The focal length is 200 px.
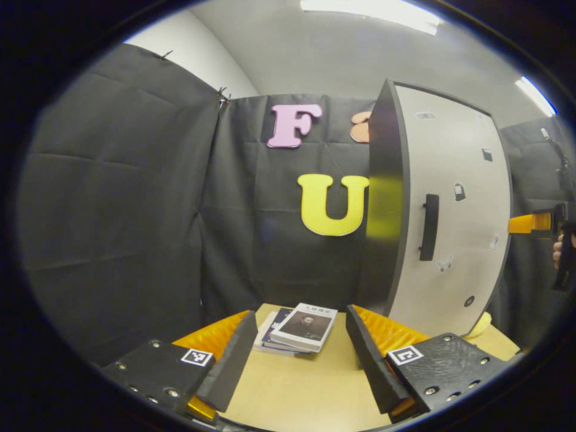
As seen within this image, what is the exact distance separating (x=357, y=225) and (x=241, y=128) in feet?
2.922

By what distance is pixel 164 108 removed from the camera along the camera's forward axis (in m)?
0.682

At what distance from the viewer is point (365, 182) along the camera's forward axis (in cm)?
84.7

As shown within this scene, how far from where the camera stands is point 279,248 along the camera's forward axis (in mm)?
921

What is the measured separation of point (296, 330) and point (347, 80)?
279.8 cm

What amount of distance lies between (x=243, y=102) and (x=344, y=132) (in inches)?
27.22

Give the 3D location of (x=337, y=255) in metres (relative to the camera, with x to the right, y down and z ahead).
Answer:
(0.233, 0.211, 0.865)

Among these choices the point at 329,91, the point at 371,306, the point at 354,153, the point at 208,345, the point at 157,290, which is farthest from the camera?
the point at 329,91

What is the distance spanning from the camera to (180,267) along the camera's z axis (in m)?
0.779

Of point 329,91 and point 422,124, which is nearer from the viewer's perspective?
point 422,124

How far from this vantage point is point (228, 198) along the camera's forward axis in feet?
3.112

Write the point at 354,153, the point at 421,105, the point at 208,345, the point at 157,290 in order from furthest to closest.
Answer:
the point at 354,153, the point at 157,290, the point at 421,105, the point at 208,345

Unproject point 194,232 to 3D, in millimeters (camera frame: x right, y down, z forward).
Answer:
(-476, 93, 890)

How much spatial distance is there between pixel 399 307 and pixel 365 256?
0.327m

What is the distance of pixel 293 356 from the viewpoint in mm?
492

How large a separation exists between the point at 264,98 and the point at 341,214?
944 mm

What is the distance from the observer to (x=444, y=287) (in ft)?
1.001

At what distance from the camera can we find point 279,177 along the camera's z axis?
95.5 cm

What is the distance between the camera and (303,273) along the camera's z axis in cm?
89.8

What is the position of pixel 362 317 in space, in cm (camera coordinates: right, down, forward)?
(5.6, 8.8, 11.9)

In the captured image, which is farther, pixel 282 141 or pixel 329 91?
pixel 329 91

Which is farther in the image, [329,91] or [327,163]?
[329,91]
